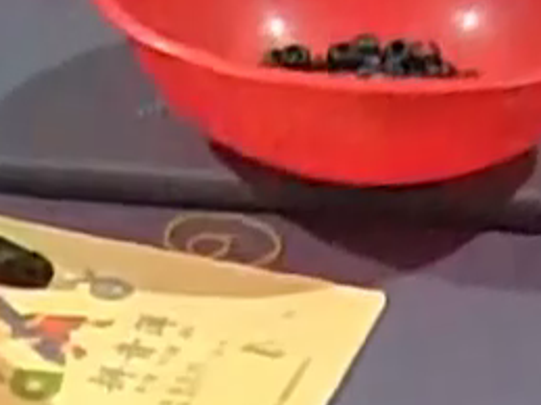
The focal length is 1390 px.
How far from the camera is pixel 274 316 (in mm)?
559

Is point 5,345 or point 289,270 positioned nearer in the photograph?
point 5,345

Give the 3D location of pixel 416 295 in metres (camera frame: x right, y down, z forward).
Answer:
(0.060, 0.038, 0.570)

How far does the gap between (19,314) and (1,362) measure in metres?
0.041

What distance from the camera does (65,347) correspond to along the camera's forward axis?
1.773 feet

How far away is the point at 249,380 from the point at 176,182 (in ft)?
0.515

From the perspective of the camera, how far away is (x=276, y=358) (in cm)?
53.4

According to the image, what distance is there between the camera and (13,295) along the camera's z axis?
22.59 inches

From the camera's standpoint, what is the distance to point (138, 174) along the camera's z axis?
25.33 inches

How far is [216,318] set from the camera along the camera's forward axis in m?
0.560

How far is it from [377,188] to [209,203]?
83 mm

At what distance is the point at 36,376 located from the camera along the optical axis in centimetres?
52.7

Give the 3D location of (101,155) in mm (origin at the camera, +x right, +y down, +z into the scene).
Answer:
(-76, -21, 631)

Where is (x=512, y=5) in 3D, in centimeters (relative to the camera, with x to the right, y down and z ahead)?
(12.0, -9.7, 68.6)

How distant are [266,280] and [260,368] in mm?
67

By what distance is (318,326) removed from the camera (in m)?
0.551

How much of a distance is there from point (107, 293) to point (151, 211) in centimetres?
8.4

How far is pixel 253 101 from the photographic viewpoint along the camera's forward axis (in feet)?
1.780

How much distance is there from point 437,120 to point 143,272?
13.8 cm
